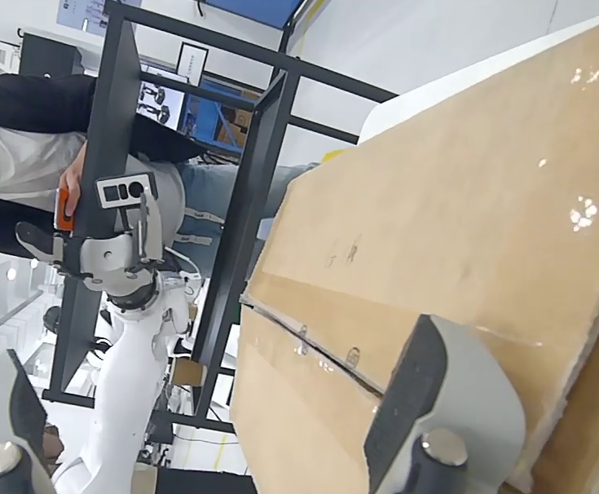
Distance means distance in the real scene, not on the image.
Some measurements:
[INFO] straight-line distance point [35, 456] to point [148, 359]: 448 millimeters
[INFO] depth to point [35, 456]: 68 millimeters
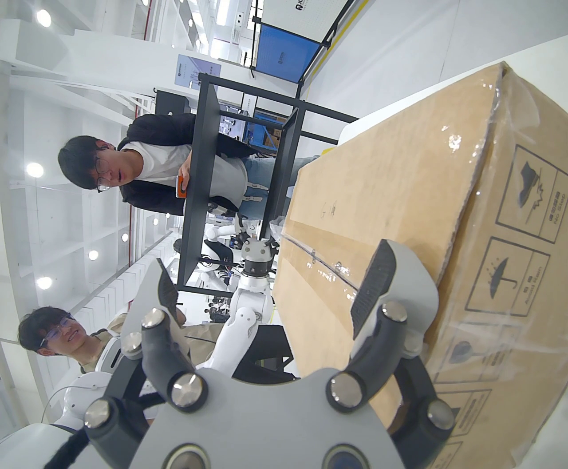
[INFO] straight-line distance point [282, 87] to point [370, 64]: 1976 millimeters
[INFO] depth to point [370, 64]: 1595 millimeters
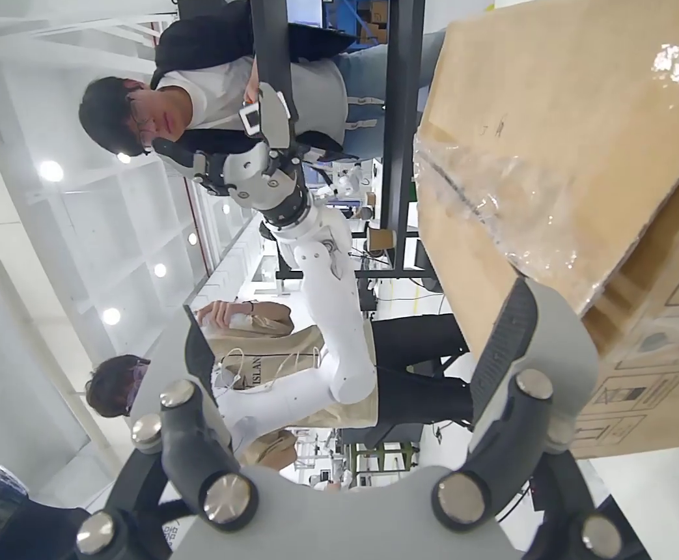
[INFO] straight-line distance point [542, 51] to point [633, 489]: 384 millimeters
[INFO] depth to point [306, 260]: 447 millimeters
